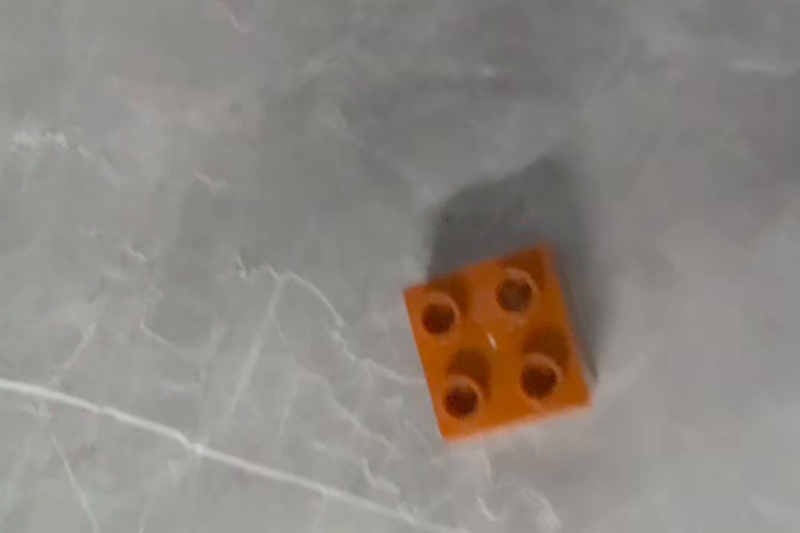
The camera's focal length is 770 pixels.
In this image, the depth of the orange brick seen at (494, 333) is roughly 158 millimeters.
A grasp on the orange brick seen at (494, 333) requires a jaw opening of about 31 millimeters.
